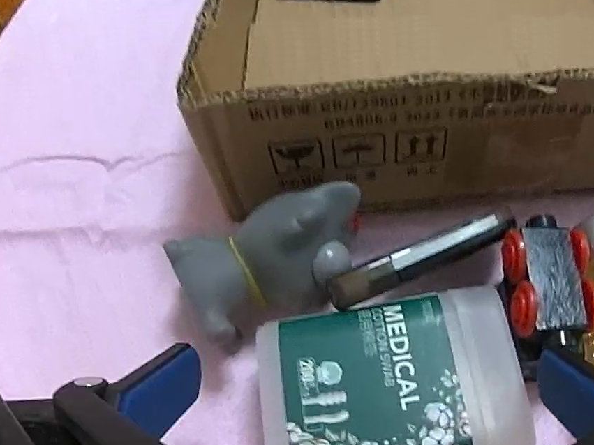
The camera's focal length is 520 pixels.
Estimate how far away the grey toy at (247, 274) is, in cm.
18.7
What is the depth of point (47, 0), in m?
0.349
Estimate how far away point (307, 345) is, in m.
0.161
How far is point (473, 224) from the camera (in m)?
0.185
